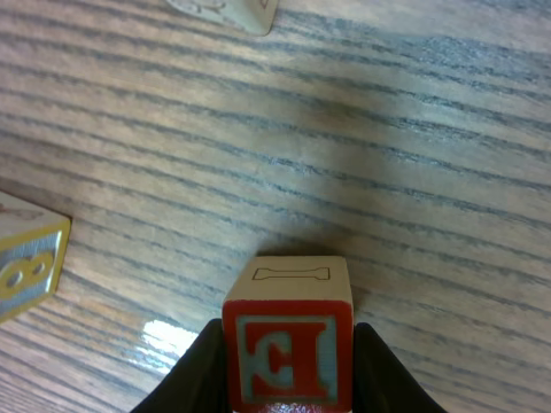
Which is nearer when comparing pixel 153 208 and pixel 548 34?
pixel 548 34

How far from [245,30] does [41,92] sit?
67 millimetres

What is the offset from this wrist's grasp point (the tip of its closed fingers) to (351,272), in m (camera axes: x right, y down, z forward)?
(0.017, -0.014, 0.018)

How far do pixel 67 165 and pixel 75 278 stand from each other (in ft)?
0.12

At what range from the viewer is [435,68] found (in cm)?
9.9

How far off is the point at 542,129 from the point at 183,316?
0.400ft

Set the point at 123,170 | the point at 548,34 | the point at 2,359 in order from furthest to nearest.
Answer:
the point at 2,359
the point at 123,170
the point at 548,34

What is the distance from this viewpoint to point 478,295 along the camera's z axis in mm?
107

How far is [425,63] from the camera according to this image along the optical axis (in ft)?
0.33

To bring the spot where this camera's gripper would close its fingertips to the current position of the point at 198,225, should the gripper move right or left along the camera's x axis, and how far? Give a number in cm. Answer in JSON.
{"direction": "left", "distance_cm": 3.1}

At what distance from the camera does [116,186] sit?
4.79 inches

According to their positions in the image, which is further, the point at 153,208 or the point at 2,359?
the point at 2,359

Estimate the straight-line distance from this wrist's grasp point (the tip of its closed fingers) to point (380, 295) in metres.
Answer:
0.03

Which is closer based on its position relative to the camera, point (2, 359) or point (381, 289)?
point (381, 289)

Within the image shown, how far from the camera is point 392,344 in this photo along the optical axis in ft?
0.38

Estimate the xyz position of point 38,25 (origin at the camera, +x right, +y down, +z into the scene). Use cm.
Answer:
(-7.1, -5.5, 11.7)

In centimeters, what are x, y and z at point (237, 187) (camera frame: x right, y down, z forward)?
(-1.1, -0.6, 11.5)

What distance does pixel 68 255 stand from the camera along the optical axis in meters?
0.13

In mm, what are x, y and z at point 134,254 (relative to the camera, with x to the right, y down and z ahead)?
(-46, 16, 125)

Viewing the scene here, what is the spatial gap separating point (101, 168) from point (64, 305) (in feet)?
0.17

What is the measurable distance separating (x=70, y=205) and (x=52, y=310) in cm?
3.9

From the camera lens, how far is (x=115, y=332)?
132 millimetres

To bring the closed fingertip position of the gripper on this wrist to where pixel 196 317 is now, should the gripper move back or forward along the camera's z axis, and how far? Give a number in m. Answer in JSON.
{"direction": "forward", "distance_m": 0.030}

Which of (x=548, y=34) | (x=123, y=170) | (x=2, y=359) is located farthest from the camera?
(x=2, y=359)

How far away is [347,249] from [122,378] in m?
0.09

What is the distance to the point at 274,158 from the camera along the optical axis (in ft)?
0.36

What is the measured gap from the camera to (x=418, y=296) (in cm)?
11.0
